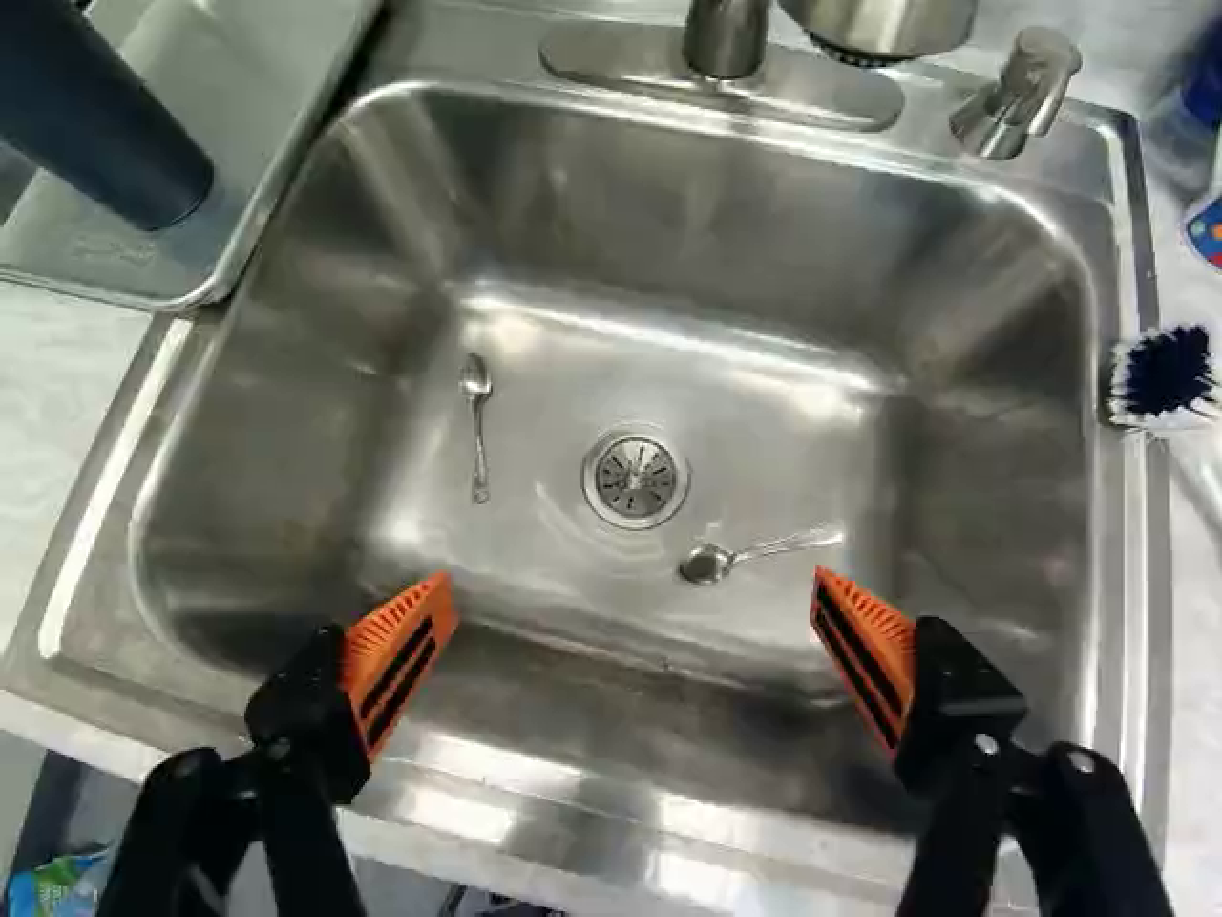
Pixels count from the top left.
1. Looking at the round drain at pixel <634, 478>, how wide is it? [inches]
The real-world width of the round drain at pixel <634, 478> is close to 4.3 inches.
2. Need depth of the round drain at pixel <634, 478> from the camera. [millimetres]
In camera coordinates, the round drain at pixel <634, 478> has a depth of 481 millimetres.
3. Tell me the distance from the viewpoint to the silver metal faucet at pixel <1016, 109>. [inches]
Looking through the camera, the silver metal faucet at pixel <1016, 109> is about 11.0 inches away.
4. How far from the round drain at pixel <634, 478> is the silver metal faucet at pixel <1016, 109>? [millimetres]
The estimated distance from the round drain at pixel <634, 478> to the silver metal faucet at pixel <1016, 109> is 392 millimetres.
